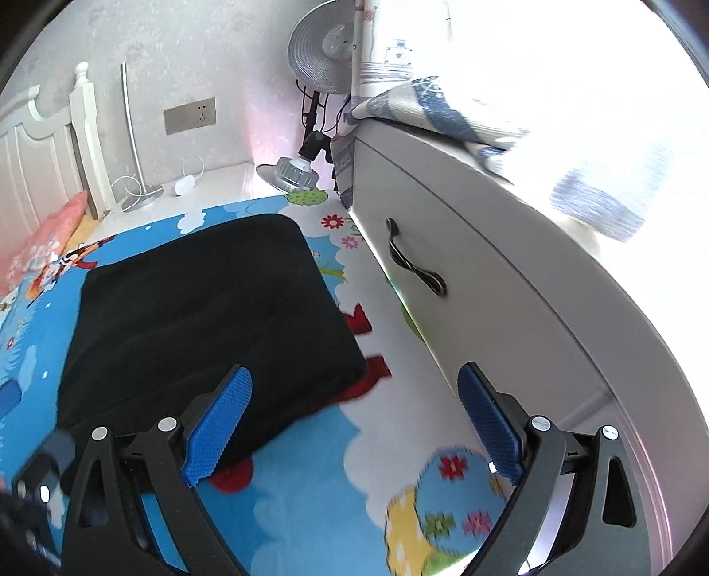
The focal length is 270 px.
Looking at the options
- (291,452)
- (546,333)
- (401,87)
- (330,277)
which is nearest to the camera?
(546,333)

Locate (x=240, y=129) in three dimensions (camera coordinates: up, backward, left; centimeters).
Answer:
(51.7, -69.1, 36.0)

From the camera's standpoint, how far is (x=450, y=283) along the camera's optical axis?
22.1cm

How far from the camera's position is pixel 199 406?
0.262 feet

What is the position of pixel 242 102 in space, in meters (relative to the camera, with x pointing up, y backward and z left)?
(0.583, -0.631, 0.344)

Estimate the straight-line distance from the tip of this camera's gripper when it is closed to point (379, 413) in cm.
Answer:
11.2

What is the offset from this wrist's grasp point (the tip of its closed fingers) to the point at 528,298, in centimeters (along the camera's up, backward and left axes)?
(3.3, -1.0, -10.3)

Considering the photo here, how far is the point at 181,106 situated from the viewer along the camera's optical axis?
0.560 metres

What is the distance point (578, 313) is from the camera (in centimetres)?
10.4

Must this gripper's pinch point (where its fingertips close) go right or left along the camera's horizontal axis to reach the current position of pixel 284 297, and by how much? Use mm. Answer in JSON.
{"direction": "left", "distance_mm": 54}

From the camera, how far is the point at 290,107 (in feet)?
2.270

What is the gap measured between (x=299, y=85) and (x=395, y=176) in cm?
66.7

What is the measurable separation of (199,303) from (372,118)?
11.26 inches

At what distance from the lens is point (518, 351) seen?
155 millimetres

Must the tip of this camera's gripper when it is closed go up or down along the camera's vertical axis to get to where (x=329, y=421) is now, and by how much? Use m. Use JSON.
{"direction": "down", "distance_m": 0.070}

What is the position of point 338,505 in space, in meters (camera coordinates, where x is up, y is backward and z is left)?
(-0.159, -0.159, 0.012)

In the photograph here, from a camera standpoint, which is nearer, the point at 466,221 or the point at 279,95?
the point at 466,221

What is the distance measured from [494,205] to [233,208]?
456mm

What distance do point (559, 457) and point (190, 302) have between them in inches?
10.12

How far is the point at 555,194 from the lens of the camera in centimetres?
10.0

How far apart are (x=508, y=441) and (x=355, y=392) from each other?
179 mm

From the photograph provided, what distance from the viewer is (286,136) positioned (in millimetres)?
759

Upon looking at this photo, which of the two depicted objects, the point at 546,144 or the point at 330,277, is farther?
the point at 330,277

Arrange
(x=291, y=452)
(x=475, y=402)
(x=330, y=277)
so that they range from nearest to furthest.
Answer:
(x=475, y=402), (x=291, y=452), (x=330, y=277)

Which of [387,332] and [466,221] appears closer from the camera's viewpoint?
[466,221]

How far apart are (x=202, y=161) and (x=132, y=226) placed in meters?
0.346

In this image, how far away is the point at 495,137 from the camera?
0.162m
